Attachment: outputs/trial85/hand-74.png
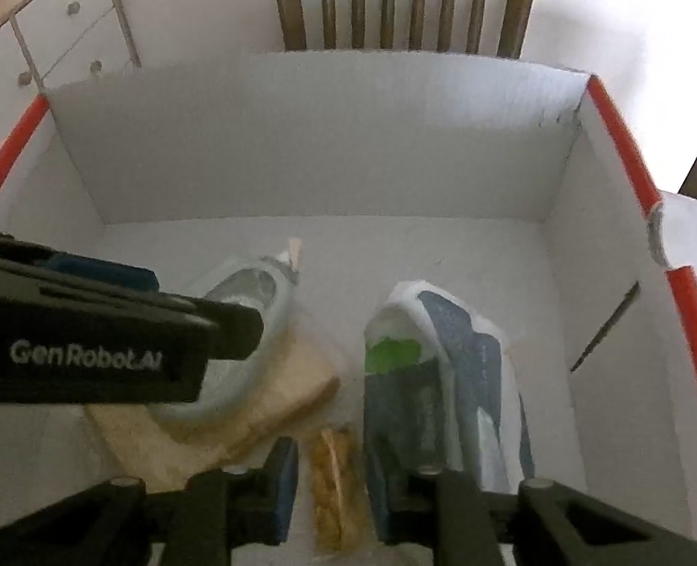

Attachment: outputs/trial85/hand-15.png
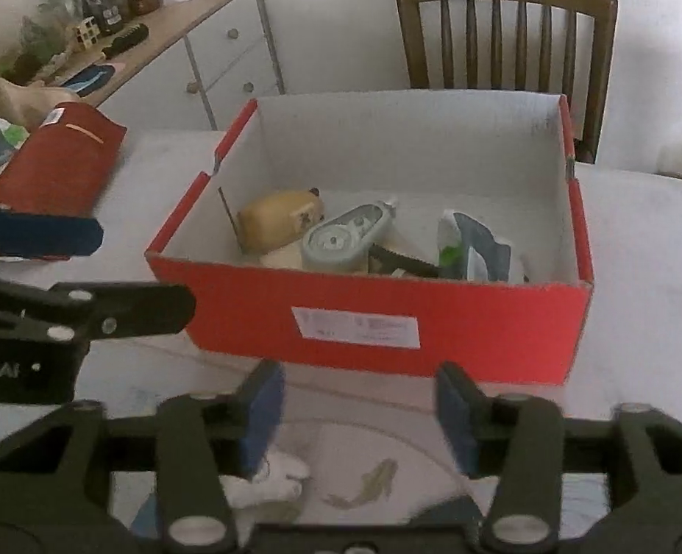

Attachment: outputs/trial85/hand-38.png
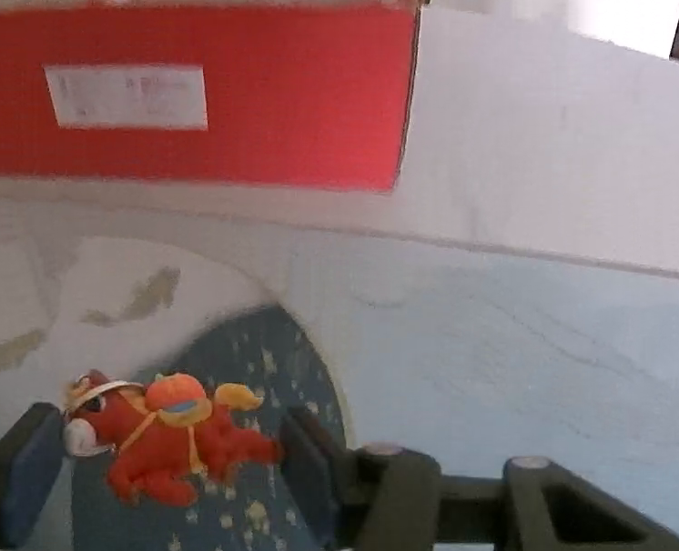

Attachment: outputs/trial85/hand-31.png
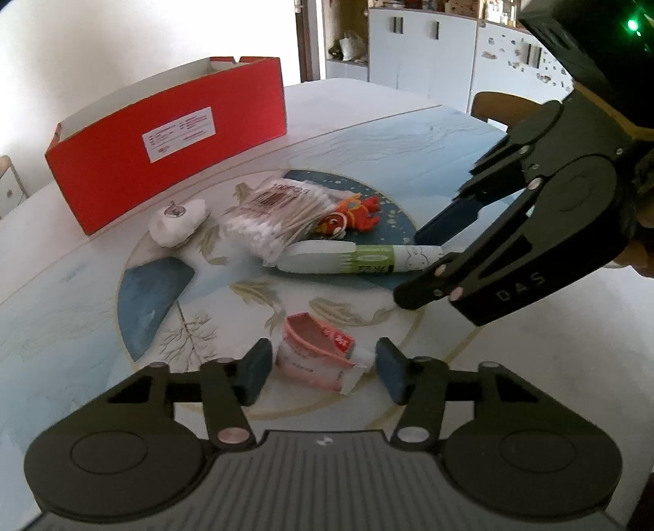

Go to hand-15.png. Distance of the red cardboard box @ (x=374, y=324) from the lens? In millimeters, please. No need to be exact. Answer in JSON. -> {"estimate_mm": 334}
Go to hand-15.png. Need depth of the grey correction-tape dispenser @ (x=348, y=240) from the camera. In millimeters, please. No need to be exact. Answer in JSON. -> {"estimate_mm": 418}
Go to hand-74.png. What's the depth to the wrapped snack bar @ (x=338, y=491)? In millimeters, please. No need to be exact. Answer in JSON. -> {"estimate_mm": 185}
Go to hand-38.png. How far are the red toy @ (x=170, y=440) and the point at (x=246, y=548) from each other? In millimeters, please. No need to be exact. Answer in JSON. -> {"estimate_mm": 107}
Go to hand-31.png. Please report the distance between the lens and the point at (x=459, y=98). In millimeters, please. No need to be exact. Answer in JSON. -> {"estimate_mm": 1738}
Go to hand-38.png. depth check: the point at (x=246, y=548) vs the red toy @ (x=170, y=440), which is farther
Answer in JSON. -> {"estimate": "point at (x=246, y=548)"}
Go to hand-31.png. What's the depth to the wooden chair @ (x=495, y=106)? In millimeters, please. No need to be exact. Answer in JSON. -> {"estimate_mm": 512}
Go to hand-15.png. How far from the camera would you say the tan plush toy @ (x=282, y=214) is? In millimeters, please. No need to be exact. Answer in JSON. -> {"estimate_mm": 450}
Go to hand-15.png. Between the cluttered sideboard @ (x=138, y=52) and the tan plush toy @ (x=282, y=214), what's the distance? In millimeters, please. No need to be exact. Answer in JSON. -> {"estimate_mm": 631}
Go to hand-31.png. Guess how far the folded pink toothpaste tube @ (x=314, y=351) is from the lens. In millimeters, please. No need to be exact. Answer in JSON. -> {"estimate_mm": 137}
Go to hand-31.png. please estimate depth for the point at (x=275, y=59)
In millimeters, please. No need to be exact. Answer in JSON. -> {"estimate_mm": 287}
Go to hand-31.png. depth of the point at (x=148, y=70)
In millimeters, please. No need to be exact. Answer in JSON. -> {"estimate_mm": 799}
